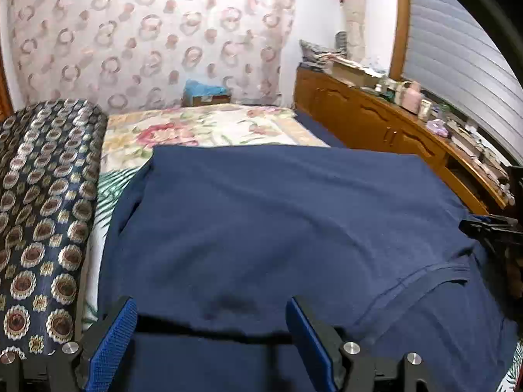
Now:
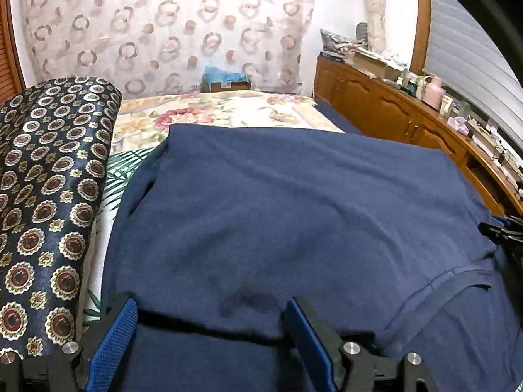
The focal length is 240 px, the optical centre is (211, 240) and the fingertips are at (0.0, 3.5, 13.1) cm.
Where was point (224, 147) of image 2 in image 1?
[205, 167]
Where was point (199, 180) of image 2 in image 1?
[182, 199]
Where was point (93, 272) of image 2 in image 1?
[89, 283]
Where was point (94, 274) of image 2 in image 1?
[90, 285]
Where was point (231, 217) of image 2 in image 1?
[213, 231]
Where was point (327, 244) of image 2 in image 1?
[301, 253]
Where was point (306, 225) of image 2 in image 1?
[281, 237]
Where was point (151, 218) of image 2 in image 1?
[140, 234]
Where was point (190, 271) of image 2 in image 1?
[178, 281]
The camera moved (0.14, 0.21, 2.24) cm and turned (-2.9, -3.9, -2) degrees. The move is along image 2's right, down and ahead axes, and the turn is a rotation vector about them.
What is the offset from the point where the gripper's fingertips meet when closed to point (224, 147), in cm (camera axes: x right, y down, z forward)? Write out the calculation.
Same point in image 1: (205, 167)
Lens distortion: too large to triangulate
Depth ≈ 18.0 cm
Right of the camera ≈ 1.1 cm
Down from the camera ≈ -7.3 cm
From the fingertips = (right, down, depth) − fingertips = (1.1, -7.3, 18.0) − (0.0, 3.5, 13.1) = (1.1, -10.8, 4.9) cm
Between the fingers? no
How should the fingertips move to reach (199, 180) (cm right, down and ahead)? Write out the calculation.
Same point in image 1: (182, 199)
Lens distortion: small
With the camera's turn undone = (182, 199) rotated by (2.9, 3.9, 2) degrees = (200, 186)
Shift in y = 186 − 180 = 6 px, too small to triangulate
Depth ≈ 16.1 cm
Right of the camera = (x − centre x) × depth / focal length = (199 − 211) × 16.1 / 240 = -0.8 cm
Down from the camera = (y − centre y) × depth / focal length = (180 − 240) × 16.1 / 240 = -4.0 cm
From the fingertips = (right, down, depth) − fingertips = (-0.8, -4.0, 16.1) − (0.0, 3.5, 13.1) = (-0.8, -7.5, 3.0) cm
Between the fingers? no
